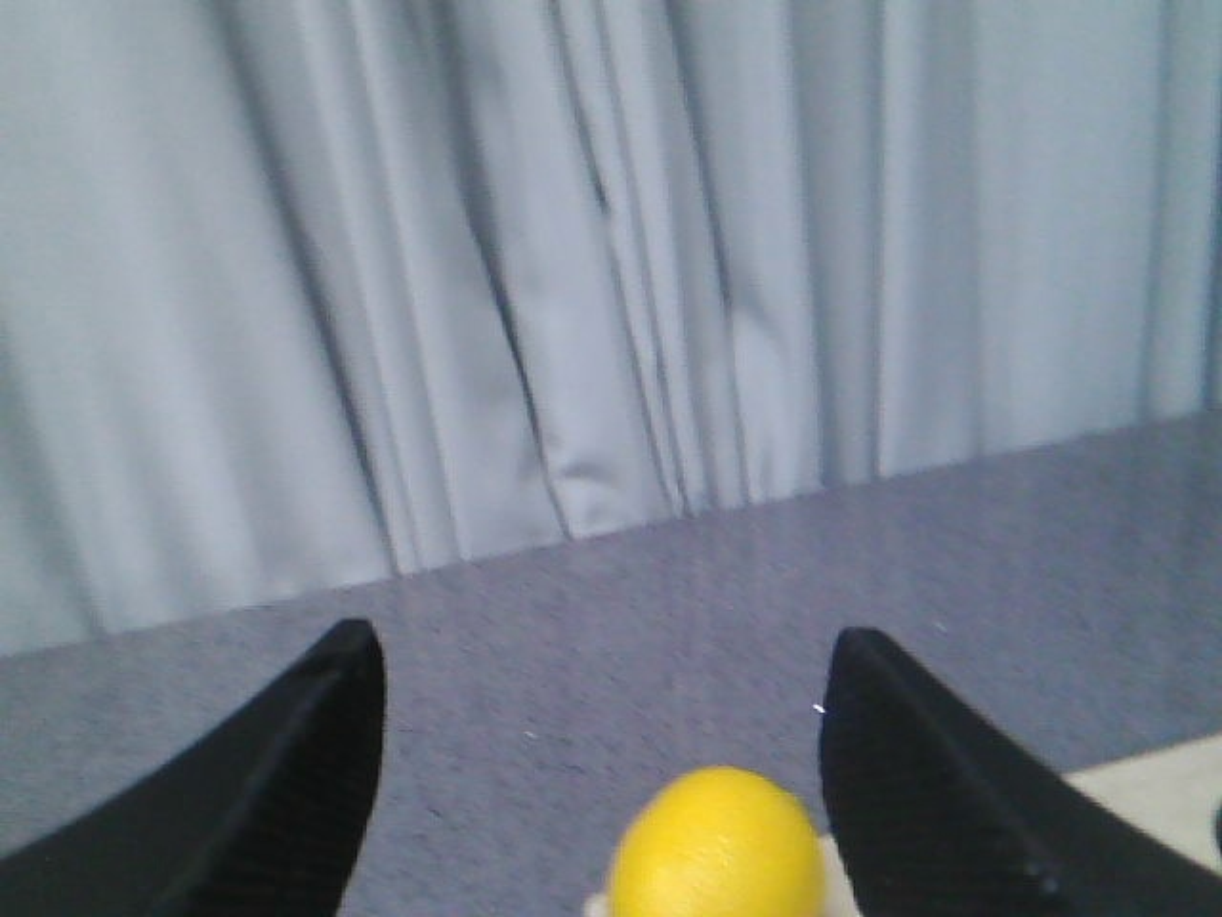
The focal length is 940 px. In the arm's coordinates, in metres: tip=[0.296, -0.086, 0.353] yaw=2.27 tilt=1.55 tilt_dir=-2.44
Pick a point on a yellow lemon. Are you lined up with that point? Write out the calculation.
Yellow lemon: at (722, 845)
Spot straight below the gripper: below the picture
Offset right in the picture ≈ 0.030 m
Offset up in the picture ≈ 0.140 m
Picture right, in the arm's axes = (cos(yaw), sin(yaw)) = (cos(2.27), sin(2.27)) = (-0.644, 0.765)
Picture up, in the arm's axes = (-sin(yaw), cos(yaw)) = (-0.765, -0.644)
Move = offset right * picture right + offset up * picture up = 0.030 * (-0.644, 0.765) + 0.140 * (-0.765, -0.644) = (-0.126, -0.067) m
New position = tip + move = (0.296, -0.086) + (-0.126, -0.067) = (0.170, -0.153) m
Length of the move = sqrt((-0.126)^2 + (-0.067)^2) = 0.143 m
Lined up (within 0.02 m)? 0.143 >= 0.02, so no
